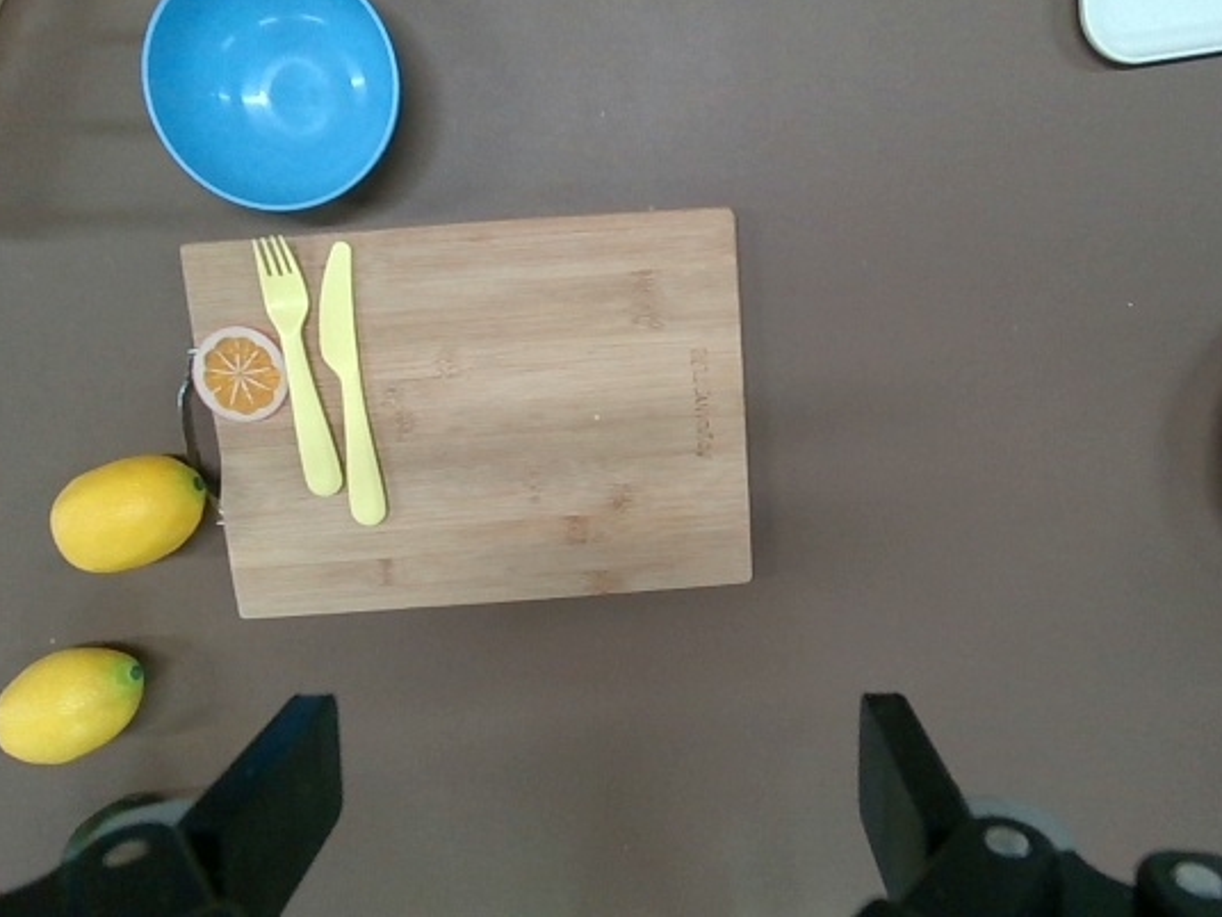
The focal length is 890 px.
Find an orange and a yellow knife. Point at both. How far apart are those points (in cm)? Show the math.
Orange: pixel (235, 363), depth ≈ 52.7 cm
Yellow knife: pixel (338, 299), depth ≈ 52.3 cm
Difference in the image plane ≈ 7.4 cm
Depth difference = 52.7 - 52.3 = 0.4 cm
Straight-line distance = √(difference in the image plane² + depth difference²) = √(7.4² + 0.4²) = 7.4 cm
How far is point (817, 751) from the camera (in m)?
0.602
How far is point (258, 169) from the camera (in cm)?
50.0
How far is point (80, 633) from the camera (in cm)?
56.9
